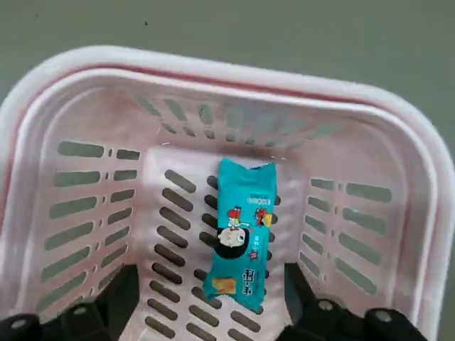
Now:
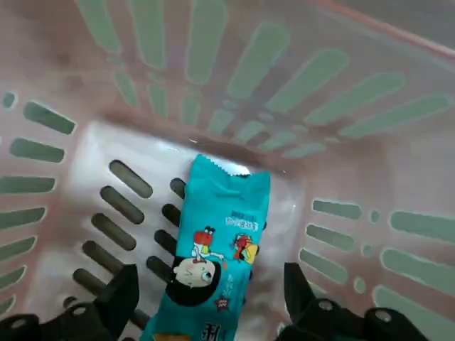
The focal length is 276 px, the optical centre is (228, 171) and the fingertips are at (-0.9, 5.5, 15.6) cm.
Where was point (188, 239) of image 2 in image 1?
[225, 216]
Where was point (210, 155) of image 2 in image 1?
[231, 156]
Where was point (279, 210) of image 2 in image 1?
[289, 188]
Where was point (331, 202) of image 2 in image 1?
[321, 179]
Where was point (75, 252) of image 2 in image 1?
[153, 233]
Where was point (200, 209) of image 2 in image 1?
[229, 195]
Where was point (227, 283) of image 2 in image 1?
[255, 242]
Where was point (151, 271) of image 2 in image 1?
[203, 242]
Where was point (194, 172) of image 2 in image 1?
[221, 171]
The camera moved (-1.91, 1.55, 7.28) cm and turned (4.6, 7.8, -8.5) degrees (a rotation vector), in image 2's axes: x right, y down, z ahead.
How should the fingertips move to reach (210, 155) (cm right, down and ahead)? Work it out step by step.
Match in image 1: (231, 156)
Lens distortion: small
Corrected for the turn = (231, 156) rotated by (-4.6, -7.8, 8.5) degrees = (194, 176)
Disparity in y = 176 - 155 = 21 px
Pixels from centre = 176 - 171 = 5 px
Depth = (focal length × move down - pixels from centre × move ahead) / disparity = (276 × 1.55 - 5 × 7.28) / 21 = (427.8 - 36.4) / 21 = 391.4 / 21 = 18.6 cm
Right of the camera = (x - centre x) × depth / focal length = (210 - 228) × 18.6 / 276 = -1.2 cm
Down from the camera = (y - centre y) × depth / focal length = (155 - 171) × 18.6 / 276 = -1.1 cm
From the fingertips = (right, down, depth) - fingertips = (-1.2, -1.1, 18.6) - (-0.9, 5.5, 15.6) = (-0.3, -6.6, 3.0) cm
Between the fingers? no
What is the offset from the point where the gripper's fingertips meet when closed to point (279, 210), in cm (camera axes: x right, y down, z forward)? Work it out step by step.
Match in image 1: (289, 188)
Lens distortion: small
Corrected for the turn = (289, 188) rotated by (-4.6, -7.8, 8.5) degrees = (246, 216)
Disparity in x = 246 - 279 = -33 px
Pixels from centre = 246 - 228 = 18 px
Depth = (focal length × move right - pixels from centre × move ahead) / disparity = (276 × (-1.91) - 18 × 7.28) / (-33) = (-527.16 - 131.04) / (-33) = -658.2 / (-33) = 19.9 cm
Right of the camera = (x - centre x) × depth / focal length = (279 - 228) × 19.9 / 276 = 3.7 cm
Down from the camera = (y - centre y) × depth / focal length = (210 - 171) × 19.9 / 276 = 2.8 cm
From the fingertips = (right, down, depth) - fingertips = (3.7, 2.8, 19.9) - (-0.9, 5.5, 15.6) = (4.6, -2.7, 4.3) cm
Between the fingers? no
